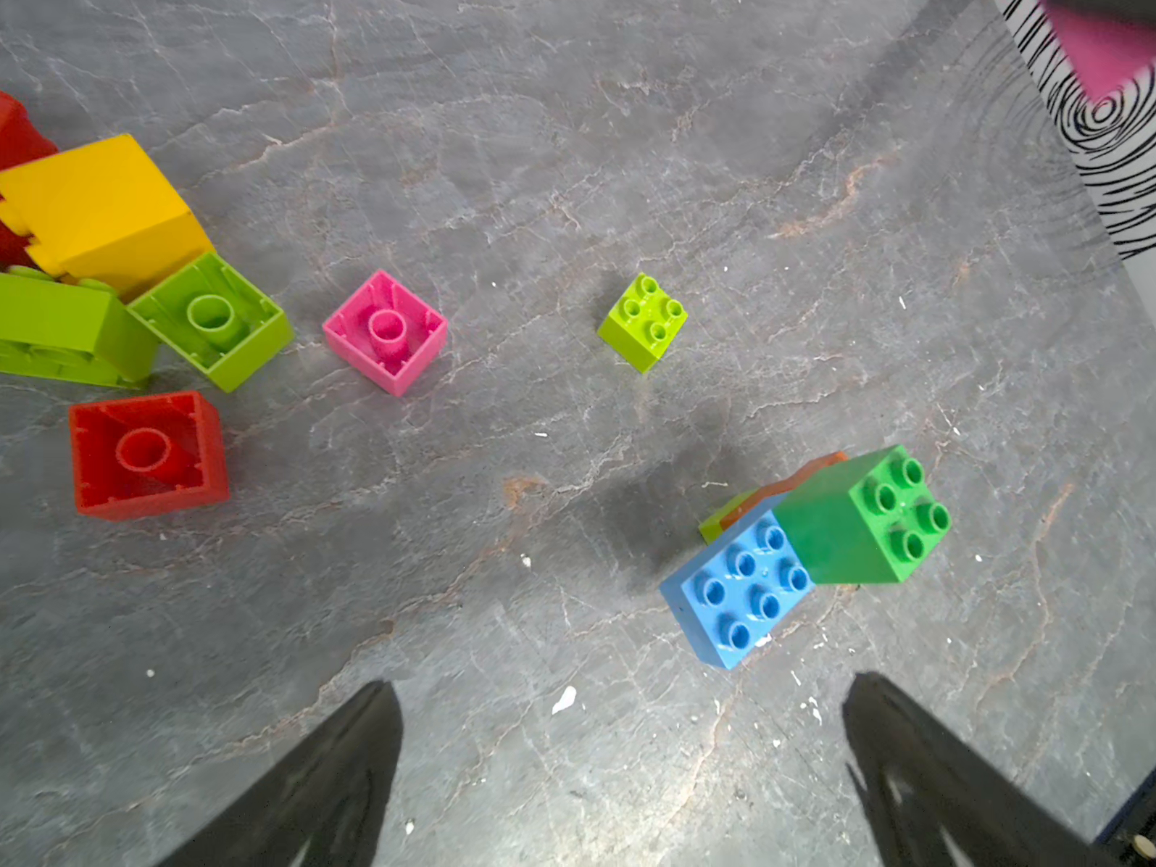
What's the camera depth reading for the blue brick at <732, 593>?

The range from the camera to the blue brick at <732, 593> is 6.8 in.

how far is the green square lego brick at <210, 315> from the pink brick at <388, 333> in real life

The Euclidean distance from the pink brick at <388, 333> to the green square lego brick at <210, 315> measures 2.3 in.

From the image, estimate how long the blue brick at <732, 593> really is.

Measured end to end, the blue brick at <732, 593> is approximately 2.0 in.

